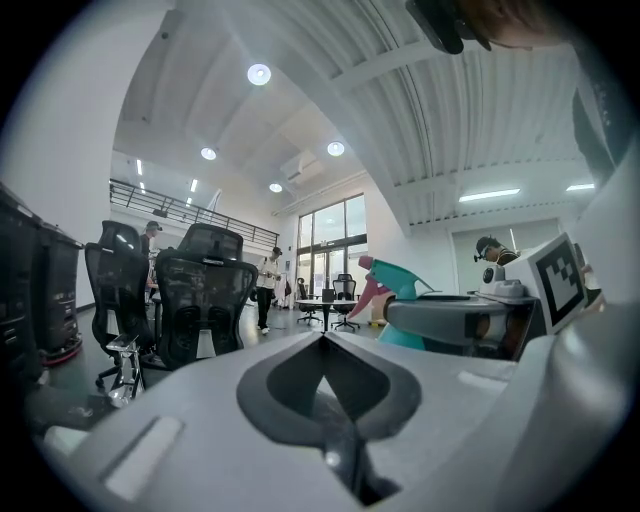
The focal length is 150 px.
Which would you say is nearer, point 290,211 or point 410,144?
point 410,144

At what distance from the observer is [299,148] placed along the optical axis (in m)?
4.06

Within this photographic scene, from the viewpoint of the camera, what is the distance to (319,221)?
5867 mm

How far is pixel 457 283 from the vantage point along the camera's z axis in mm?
2856

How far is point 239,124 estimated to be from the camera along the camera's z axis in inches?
123.22

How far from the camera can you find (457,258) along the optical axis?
3.00m

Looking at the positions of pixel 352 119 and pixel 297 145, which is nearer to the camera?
pixel 352 119

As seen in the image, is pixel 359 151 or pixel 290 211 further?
pixel 290 211

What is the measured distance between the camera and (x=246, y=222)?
558.4 centimetres

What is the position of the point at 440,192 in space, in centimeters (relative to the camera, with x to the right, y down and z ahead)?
(218.0, -116.7, 220.7)

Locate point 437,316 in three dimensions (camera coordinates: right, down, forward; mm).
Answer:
(91, 47, 96)

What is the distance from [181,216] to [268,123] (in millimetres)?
3926

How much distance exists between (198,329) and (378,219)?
4.59m

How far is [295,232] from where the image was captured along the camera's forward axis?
20.024 feet

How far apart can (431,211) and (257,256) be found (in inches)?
232.05

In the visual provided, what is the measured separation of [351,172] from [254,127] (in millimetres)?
3299

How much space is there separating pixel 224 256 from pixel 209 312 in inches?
12.68

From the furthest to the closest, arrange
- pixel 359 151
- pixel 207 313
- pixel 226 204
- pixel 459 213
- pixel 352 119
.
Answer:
pixel 226 204 → pixel 459 213 → pixel 359 151 → pixel 352 119 → pixel 207 313

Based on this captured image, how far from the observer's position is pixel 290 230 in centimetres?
627.4

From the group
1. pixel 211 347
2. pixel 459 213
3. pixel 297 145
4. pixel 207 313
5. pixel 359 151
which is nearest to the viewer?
pixel 211 347

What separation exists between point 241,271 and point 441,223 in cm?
440.8

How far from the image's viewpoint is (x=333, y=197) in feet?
17.68

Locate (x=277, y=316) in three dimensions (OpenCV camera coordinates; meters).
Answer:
(-1.213, 1.693, 3.990)
